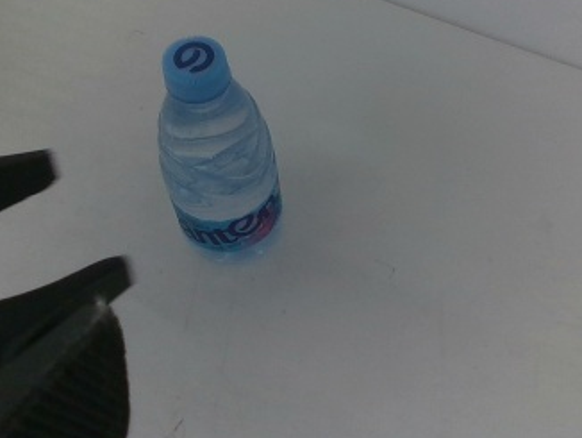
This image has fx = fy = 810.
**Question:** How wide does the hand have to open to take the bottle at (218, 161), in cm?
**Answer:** roughly 6.1 centimeters

